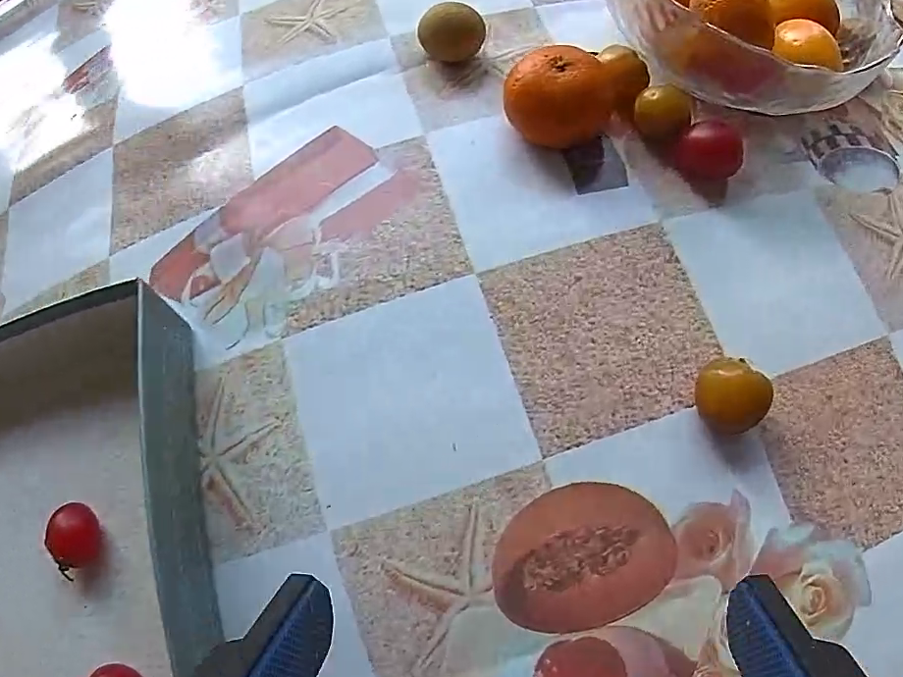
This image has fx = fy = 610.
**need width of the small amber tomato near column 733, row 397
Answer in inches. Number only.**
0.9

